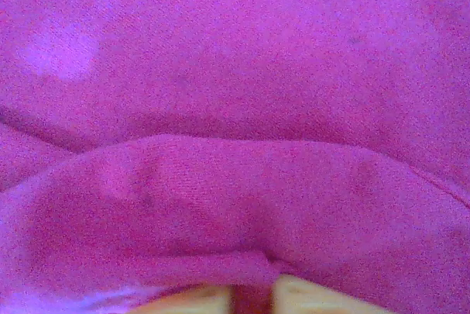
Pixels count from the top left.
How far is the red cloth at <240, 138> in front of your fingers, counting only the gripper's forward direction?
13 millimeters or so.

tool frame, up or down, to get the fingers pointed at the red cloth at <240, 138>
You'd move up.

